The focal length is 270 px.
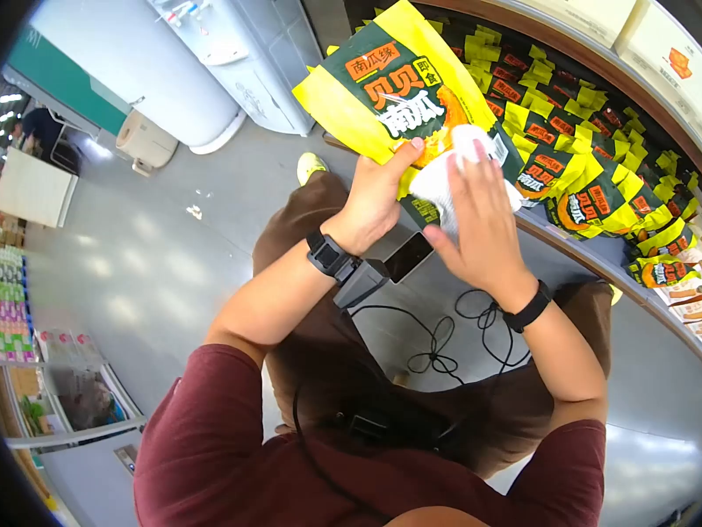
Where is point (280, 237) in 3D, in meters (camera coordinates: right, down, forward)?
(-0.106, -0.038, 0.394)

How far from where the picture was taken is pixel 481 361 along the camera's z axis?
679mm

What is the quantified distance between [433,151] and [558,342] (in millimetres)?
268

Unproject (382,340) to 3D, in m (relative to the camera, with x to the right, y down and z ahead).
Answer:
(0.088, 0.223, 0.753)

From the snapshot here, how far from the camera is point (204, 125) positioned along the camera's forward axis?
970mm

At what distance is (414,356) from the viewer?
718 mm

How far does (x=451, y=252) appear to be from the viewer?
278 mm

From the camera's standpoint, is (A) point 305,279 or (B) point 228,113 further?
(B) point 228,113

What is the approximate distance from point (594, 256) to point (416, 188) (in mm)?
645

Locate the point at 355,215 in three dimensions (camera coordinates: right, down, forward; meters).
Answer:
(0.004, -0.051, 0.287)

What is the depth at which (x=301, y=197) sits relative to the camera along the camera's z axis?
1.782 feet

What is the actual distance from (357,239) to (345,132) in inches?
4.79

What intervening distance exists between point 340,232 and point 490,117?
231 millimetres

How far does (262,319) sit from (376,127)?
0.822 feet

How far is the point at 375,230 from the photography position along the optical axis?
303 mm

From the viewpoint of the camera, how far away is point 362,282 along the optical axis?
0.971 ft

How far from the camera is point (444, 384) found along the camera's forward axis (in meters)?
0.670

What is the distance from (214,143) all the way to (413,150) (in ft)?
3.407

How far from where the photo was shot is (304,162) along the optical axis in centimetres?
81.6
